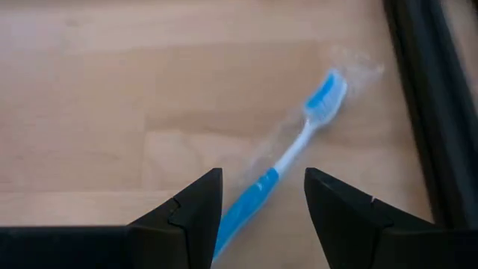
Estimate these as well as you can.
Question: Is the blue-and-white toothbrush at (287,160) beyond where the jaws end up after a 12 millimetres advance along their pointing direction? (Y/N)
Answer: Y

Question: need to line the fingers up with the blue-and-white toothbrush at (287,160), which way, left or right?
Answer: Right

